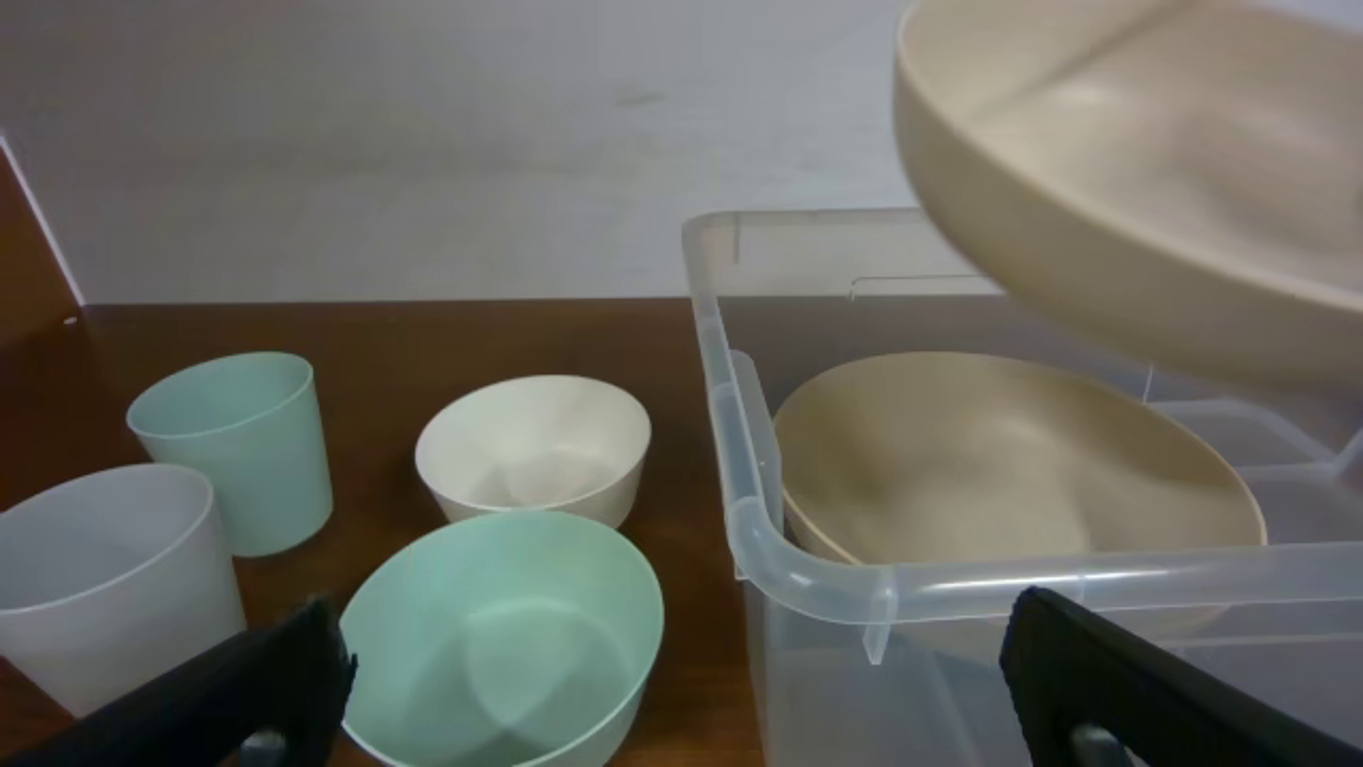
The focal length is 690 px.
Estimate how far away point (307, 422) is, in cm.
33.4
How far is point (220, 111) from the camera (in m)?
0.562
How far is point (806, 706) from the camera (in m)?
0.210
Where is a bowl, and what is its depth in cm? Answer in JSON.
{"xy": [537, 444], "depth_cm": 40.4}
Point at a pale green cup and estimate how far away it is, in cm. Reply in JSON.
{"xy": [258, 418], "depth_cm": 30.8}
